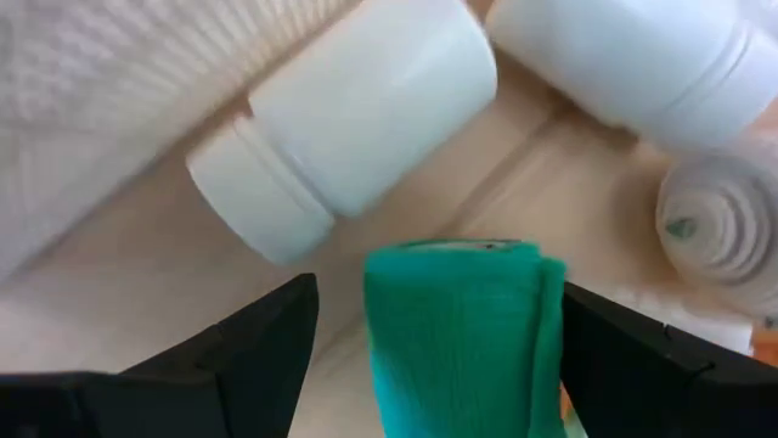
- Treated as a south-up map, would the green woven roll seen at (468, 335) lie to the north of the white bottle seen at (354, 122)?
A. yes
B. no
- A.
- Viewed upside down, would the green woven roll seen at (468, 335) look lower in the photo than the white bottle seen at (354, 122)?
A. yes
B. no
- B.
